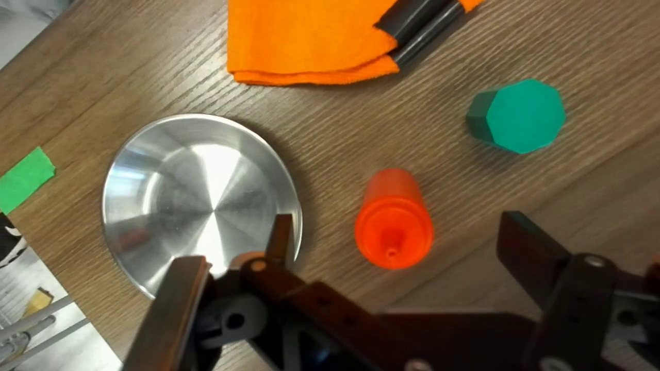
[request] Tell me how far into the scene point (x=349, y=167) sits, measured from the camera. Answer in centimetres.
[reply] 26
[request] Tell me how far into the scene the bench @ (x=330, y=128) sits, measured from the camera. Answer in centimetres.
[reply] 26
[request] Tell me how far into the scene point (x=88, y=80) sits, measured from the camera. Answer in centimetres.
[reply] 27
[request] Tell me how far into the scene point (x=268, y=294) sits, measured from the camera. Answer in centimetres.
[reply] 10
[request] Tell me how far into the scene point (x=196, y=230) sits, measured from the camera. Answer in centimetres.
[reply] 28
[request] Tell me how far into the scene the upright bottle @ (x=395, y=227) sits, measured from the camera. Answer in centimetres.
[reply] 17
